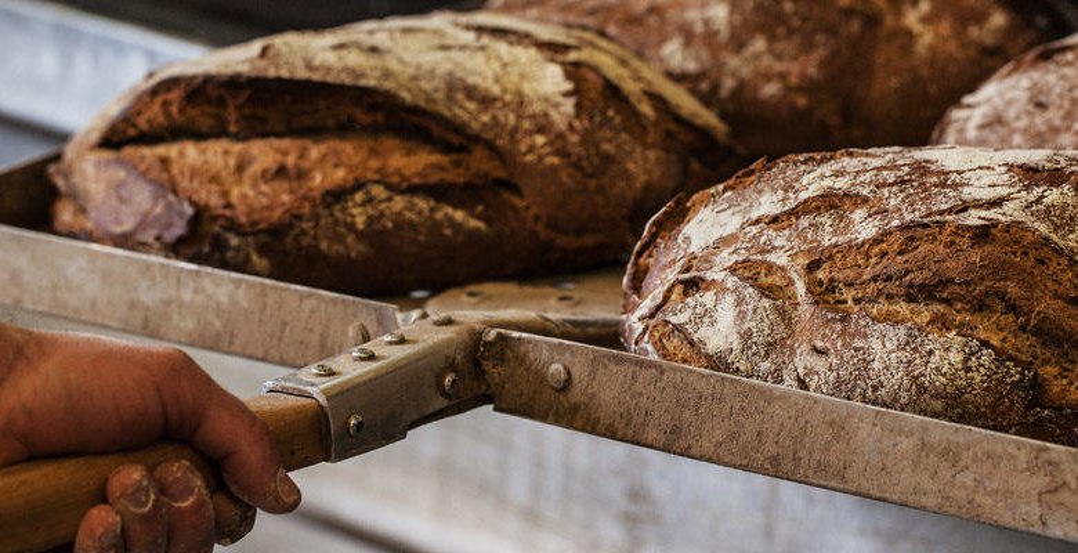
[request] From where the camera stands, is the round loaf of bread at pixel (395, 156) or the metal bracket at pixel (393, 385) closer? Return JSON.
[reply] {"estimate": "metal bracket"}
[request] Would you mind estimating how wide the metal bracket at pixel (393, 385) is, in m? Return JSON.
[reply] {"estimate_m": 0.036}
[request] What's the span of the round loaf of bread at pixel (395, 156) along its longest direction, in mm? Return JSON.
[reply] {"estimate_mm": 319}
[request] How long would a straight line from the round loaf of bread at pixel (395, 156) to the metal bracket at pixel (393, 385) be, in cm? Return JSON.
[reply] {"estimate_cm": 23.8}
